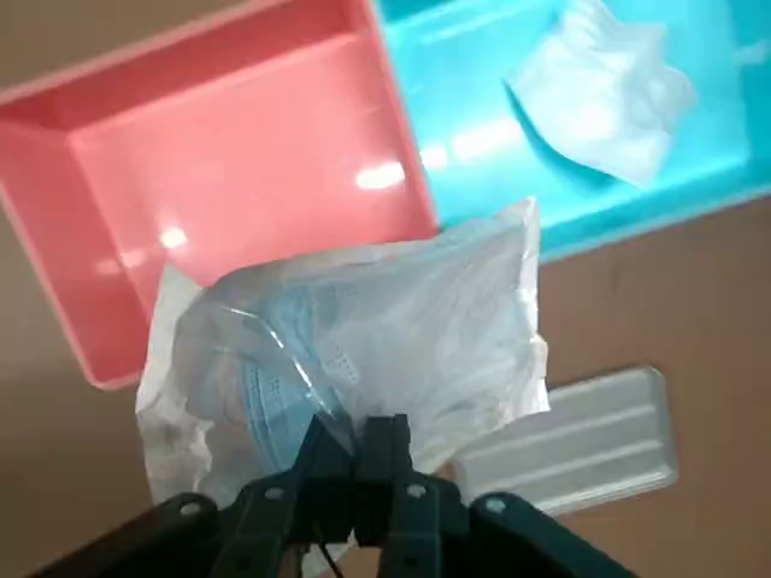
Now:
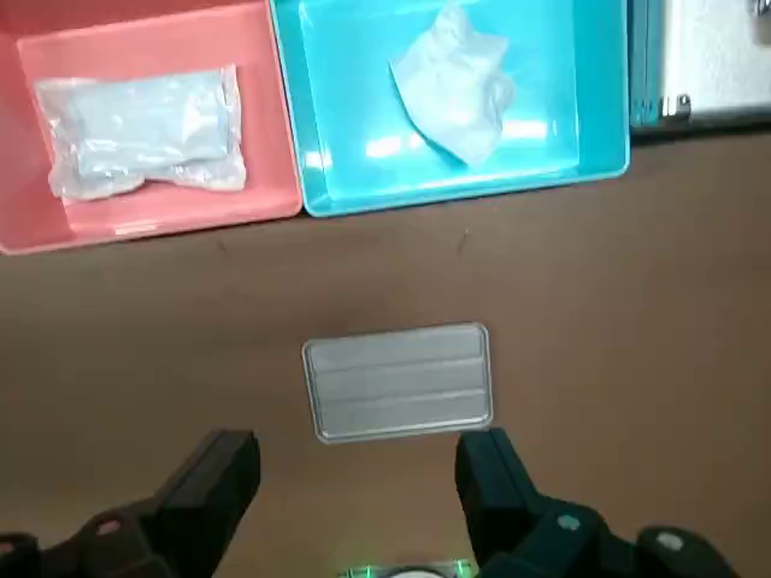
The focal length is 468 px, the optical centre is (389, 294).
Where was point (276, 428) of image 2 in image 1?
hidden
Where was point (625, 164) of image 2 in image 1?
out of view
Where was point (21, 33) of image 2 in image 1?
[75, 126]
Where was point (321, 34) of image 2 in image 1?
[418, 59]
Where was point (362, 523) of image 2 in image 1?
out of view
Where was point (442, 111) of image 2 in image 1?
[579, 124]
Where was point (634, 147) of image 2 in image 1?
out of view
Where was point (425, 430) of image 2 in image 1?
[595, 498]
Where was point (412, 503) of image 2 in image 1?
out of view
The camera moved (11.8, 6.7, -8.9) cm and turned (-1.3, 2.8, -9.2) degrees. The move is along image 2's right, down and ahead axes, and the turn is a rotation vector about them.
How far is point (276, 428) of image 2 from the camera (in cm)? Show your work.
Same point in image 1: hidden, so can't triangulate
Depth ≈ 62.7 cm
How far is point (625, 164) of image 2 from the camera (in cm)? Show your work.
Same point in image 1: out of view, so can't triangulate
Depth ≈ 45.4 cm
